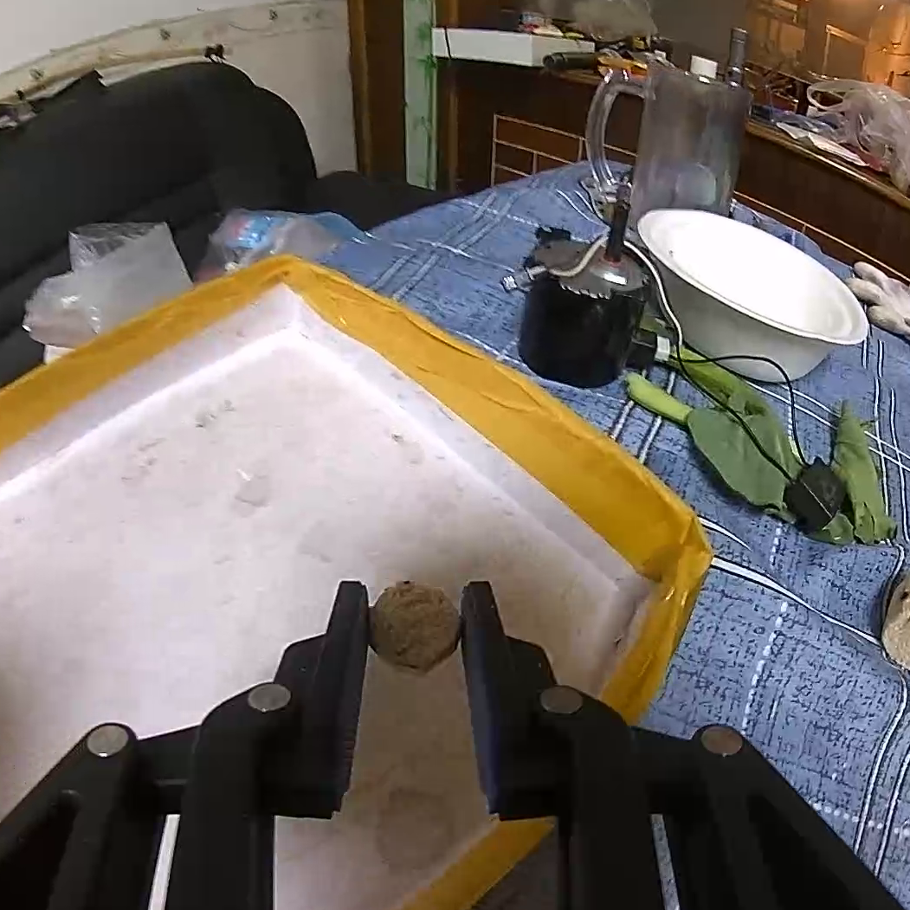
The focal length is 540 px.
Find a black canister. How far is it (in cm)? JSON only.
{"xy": [577, 324], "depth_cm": 22.1}
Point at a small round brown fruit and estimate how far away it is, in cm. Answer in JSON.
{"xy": [415, 631], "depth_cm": 11.4}
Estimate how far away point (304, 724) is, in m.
0.075
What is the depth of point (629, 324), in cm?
22.1
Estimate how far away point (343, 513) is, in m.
0.192
